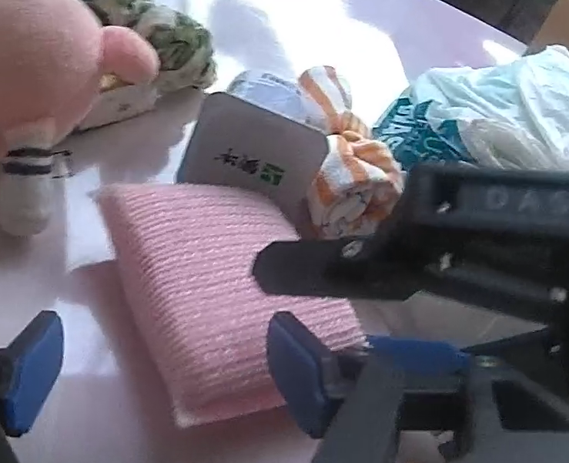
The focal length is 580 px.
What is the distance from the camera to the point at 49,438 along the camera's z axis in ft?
0.615

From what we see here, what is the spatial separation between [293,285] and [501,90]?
0.254 meters

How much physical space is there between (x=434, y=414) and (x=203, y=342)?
116 millimetres

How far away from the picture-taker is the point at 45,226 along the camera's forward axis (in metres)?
0.224

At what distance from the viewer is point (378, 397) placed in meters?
0.089

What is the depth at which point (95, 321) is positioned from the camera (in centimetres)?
22.3

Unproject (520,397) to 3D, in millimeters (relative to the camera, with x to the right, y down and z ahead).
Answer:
(41, 28, 90)

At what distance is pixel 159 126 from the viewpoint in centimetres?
30.7

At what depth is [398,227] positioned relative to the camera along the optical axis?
0.496ft

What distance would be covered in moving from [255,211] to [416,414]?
17.5cm

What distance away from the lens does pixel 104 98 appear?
0.898ft

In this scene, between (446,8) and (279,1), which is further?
(446,8)

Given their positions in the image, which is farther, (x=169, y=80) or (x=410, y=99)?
(x=410, y=99)

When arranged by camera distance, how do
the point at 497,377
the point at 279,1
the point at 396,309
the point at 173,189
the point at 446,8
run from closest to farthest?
the point at 497,377
the point at 173,189
the point at 396,309
the point at 279,1
the point at 446,8

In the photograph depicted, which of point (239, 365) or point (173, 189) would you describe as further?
point (173, 189)

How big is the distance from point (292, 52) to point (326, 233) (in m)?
0.193

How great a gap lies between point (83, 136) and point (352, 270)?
18.0 centimetres

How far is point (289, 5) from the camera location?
45.7cm

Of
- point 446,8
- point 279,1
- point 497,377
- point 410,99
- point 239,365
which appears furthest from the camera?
point 446,8

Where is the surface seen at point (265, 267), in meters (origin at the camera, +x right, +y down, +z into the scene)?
(-0.005, 0.010, 0.166)

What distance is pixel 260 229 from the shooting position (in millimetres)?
251

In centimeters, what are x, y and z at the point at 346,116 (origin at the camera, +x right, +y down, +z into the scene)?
(3.5, -6.2, 31.2)

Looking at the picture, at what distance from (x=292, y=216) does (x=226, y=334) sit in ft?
0.326
